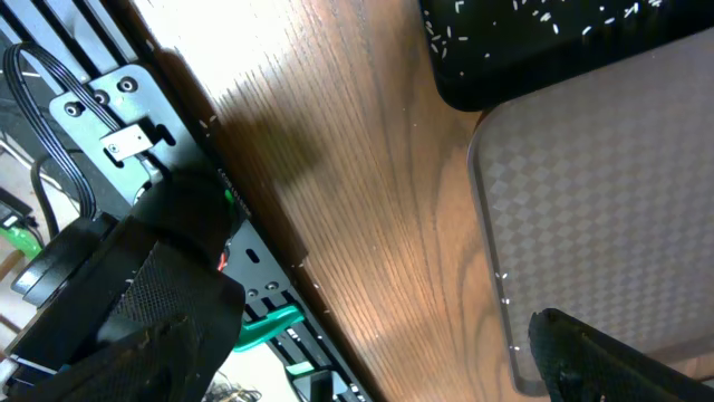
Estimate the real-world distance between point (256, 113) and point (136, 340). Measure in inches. 8.0 inches
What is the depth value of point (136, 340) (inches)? 2.9 inches
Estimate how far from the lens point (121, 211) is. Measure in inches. 9.3 inches
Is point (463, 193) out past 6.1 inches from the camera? yes
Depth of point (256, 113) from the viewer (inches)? 10.1 inches
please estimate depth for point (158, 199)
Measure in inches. 8.5 inches
